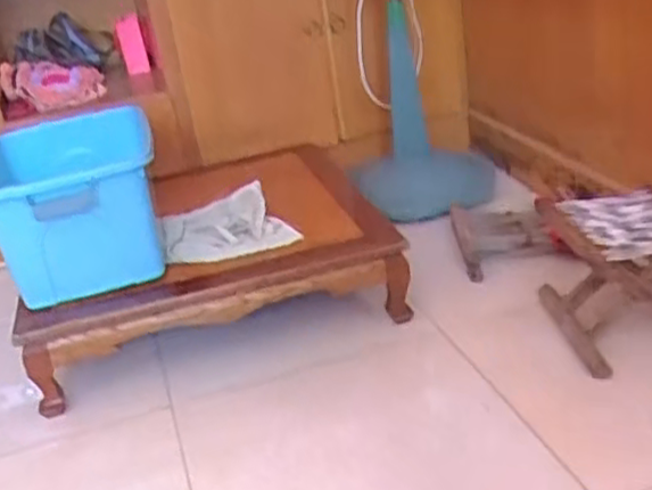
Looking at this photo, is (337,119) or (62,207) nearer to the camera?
(62,207)

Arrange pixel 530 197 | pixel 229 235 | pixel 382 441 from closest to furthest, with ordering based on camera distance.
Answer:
pixel 382 441 → pixel 229 235 → pixel 530 197

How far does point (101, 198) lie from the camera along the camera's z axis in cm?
137.3

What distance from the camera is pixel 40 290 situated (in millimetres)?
1412

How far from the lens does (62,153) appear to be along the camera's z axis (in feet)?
5.34

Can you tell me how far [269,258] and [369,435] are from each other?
1.292 feet

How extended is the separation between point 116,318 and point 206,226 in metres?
0.29

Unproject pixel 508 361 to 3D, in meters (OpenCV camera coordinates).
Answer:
(0.315, 0.202, 1.415)

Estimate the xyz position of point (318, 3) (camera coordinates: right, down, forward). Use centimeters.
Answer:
(-2.0, -61.1, 207.7)

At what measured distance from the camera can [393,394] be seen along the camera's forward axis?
1388mm

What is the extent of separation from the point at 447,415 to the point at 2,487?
0.72 m

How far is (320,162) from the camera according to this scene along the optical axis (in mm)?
1873

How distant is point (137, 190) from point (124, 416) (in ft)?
1.30

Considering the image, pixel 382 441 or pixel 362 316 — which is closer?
pixel 382 441

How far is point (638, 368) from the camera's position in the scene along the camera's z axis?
4.309 feet

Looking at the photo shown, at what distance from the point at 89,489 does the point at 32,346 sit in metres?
0.26

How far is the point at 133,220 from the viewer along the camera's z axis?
1.41 meters

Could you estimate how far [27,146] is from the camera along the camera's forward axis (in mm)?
1612

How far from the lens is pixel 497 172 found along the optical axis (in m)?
2.10

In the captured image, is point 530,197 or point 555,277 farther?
point 530,197

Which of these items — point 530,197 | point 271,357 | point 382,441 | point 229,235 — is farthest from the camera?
point 530,197

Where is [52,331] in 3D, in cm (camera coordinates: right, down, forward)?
(-45.5, 14.3, 136.8)

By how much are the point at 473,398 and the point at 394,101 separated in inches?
43.86
